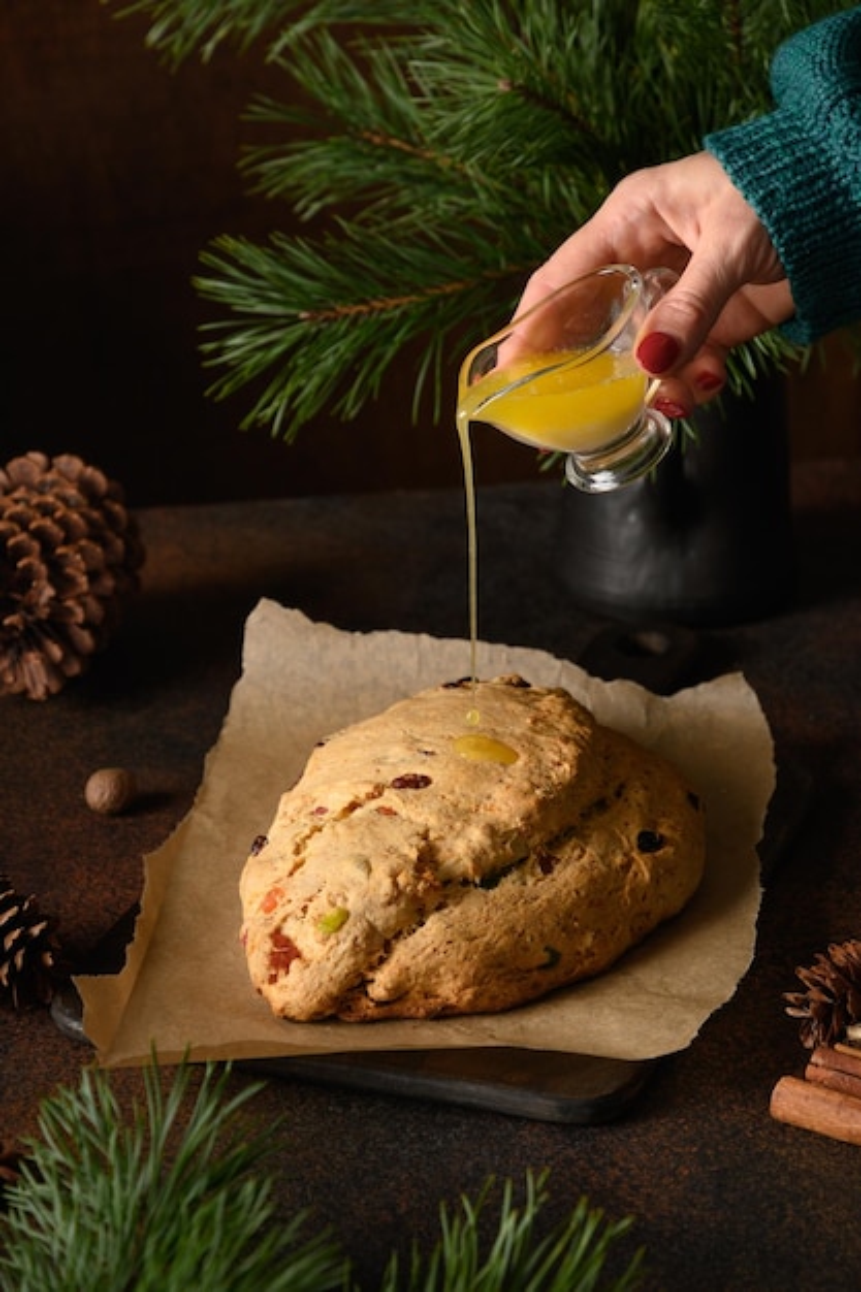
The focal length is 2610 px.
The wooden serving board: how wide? 232 mm
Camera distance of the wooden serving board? 1012 mm
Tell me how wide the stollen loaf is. 134 mm
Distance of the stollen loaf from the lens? 1060 mm
